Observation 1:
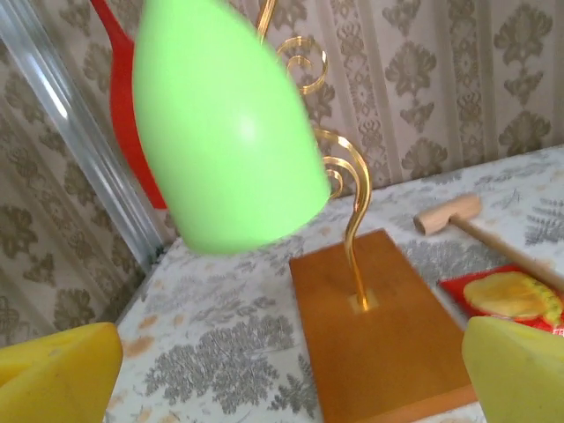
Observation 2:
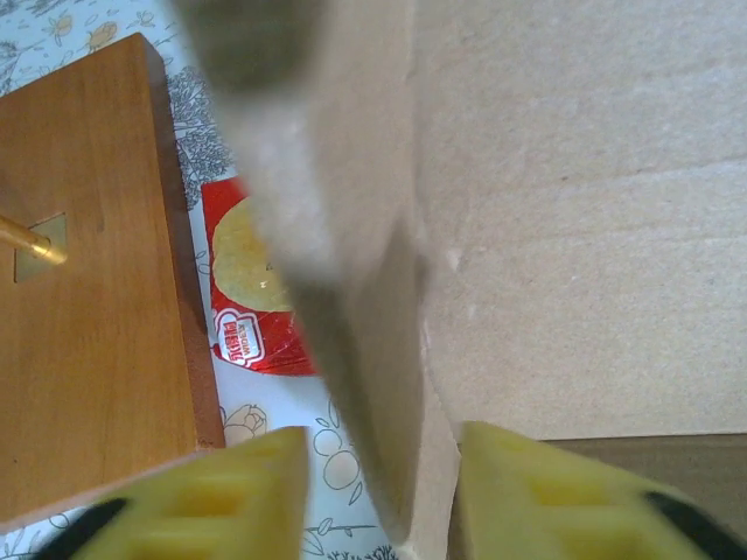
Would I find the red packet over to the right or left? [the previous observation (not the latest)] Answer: right
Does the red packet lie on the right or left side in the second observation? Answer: left
